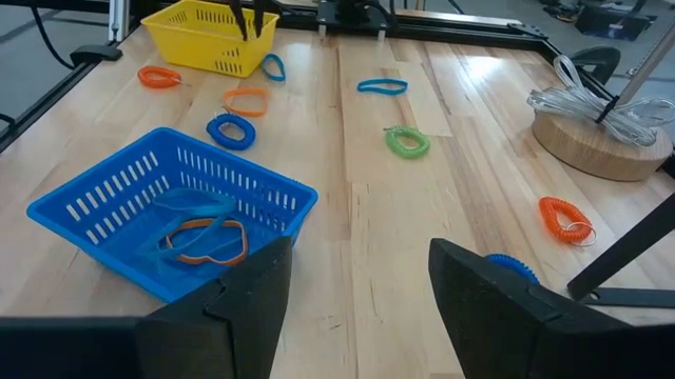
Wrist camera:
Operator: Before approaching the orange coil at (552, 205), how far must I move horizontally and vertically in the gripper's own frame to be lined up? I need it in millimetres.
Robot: Move the gripper 203 millimetres to the right and 75 millimetres down.
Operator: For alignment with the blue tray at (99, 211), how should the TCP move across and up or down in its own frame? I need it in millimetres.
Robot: To center the blue tray at (99, 211) on the tool axis, the gripper moves 186 millimetres to the left and 47 millimetres down.
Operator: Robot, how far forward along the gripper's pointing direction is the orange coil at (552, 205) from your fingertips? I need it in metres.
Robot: Around 0.213 metres to go.
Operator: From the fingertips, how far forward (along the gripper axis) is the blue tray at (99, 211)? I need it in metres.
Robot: 0.134 metres forward.
